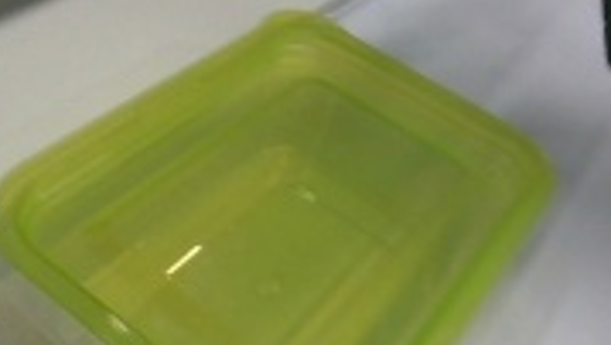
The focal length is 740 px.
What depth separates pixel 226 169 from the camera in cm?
26.2

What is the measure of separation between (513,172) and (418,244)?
0.133 ft

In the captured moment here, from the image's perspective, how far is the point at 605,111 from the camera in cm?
36.7

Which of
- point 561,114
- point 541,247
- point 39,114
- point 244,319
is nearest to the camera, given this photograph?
point 244,319

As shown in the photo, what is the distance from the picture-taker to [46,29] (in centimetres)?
28.1

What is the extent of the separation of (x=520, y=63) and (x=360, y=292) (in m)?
0.185

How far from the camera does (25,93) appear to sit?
0.252m

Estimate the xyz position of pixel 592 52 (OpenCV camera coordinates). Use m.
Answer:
(0.150, -0.063, 0.403)

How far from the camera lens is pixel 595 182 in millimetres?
324

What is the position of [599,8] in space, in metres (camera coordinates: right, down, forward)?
(0.168, -0.094, 0.442)

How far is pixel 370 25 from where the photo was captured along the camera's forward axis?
369 mm

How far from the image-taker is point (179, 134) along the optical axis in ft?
0.818

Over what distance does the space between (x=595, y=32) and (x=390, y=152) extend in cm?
21.2

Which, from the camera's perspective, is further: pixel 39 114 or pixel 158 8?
pixel 158 8

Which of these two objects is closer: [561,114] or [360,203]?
[360,203]

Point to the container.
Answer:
(271,247)

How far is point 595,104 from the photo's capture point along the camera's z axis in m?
0.369

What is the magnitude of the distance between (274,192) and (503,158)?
0.078 meters
